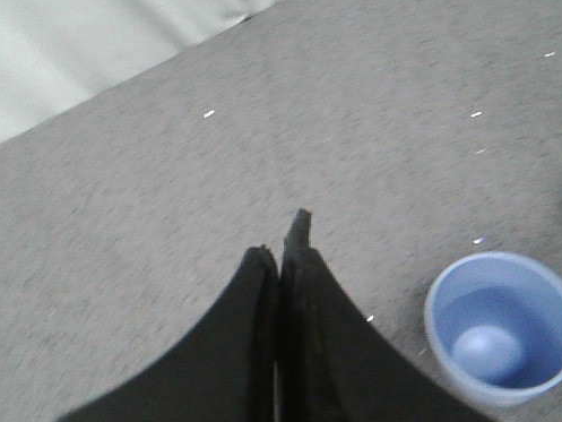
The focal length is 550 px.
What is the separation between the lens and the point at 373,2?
0.582m

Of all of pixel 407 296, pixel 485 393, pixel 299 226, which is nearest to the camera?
pixel 299 226

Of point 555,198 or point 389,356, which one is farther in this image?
point 555,198

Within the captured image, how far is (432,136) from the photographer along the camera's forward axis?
49.0cm

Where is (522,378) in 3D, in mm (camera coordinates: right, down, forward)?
(156, 107, 370)

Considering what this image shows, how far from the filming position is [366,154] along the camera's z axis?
0.498m

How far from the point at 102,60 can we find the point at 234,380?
57.6 cm

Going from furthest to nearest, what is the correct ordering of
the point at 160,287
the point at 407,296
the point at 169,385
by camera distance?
the point at 160,287
the point at 407,296
the point at 169,385

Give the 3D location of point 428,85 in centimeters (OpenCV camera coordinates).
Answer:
(13.9, -11.9, 51.7)

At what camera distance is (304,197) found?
49.3cm

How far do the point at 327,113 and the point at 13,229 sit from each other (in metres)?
0.328

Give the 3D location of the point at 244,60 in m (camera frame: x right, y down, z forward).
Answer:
(-0.039, -0.162, 0.587)

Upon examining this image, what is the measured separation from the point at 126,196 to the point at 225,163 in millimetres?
102

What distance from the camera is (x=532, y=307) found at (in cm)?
33.8

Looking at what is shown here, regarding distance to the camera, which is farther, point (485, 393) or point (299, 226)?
point (485, 393)

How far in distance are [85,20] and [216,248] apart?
0.264 meters

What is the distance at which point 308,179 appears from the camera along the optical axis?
0.500 metres

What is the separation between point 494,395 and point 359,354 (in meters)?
0.247

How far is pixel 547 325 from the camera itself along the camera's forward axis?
13.11 inches

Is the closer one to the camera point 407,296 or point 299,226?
point 299,226

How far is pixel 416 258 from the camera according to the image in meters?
0.443

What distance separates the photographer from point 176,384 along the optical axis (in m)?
0.070

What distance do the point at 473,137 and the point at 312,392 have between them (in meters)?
0.446
